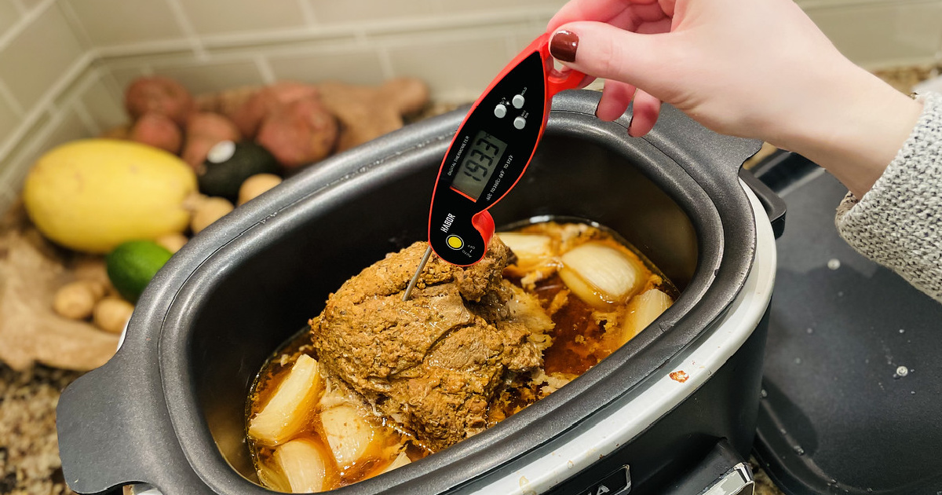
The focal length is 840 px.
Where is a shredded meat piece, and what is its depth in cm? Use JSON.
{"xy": [430, 340], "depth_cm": 55.7}
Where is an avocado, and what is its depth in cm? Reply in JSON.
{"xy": [232, 168], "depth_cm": 88.5}
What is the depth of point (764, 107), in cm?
48.3
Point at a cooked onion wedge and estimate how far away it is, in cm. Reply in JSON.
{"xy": [602, 274], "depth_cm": 63.9}
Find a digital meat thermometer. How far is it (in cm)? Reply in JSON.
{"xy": [491, 155], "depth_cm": 51.5}
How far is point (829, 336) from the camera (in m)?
0.68
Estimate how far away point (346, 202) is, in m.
0.62
